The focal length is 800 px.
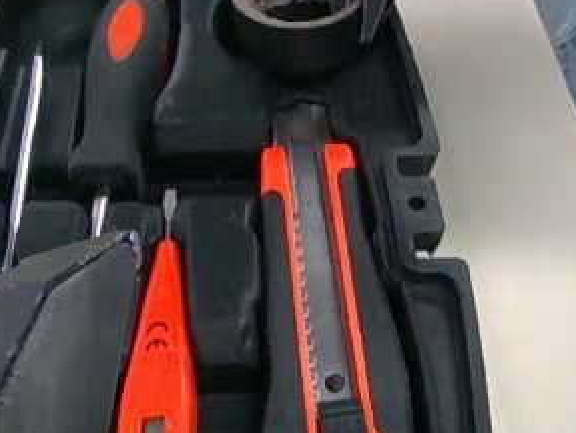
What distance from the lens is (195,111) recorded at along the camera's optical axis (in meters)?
0.250

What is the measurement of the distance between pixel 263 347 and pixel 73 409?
0.419 feet

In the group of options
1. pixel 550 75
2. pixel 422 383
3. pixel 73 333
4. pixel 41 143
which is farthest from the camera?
pixel 550 75

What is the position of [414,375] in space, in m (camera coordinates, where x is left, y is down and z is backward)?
(-0.032, 0.041, -0.200)

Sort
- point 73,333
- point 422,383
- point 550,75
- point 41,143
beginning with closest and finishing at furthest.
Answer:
point 73,333, point 422,383, point 41,143, point 550,75

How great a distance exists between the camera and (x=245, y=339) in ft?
0.669

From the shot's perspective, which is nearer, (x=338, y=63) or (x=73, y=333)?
(x=73, y=333)

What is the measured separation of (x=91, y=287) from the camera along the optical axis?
0.087m

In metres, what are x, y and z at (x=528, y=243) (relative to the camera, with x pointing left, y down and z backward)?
(-0.076, 0.008, -0.245)

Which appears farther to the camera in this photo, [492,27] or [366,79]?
[492,27]

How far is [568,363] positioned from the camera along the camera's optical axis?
0.720 ft

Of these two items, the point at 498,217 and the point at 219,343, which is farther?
the point at 498,217

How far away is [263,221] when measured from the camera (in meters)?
0.227

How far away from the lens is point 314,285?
0.213 metres

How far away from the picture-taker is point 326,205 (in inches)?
9.00

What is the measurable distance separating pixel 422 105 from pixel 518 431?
0.100 meters

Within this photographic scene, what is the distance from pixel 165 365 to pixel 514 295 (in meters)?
0.105

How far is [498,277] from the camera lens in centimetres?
23.7

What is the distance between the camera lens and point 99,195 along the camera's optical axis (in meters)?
0.232

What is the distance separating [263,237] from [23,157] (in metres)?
0.078

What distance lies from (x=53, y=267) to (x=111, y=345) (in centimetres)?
1.4

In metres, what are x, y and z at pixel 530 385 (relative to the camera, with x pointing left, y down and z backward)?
(-0.067, 0.047, -0.216)

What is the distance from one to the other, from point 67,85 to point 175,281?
8.7cm
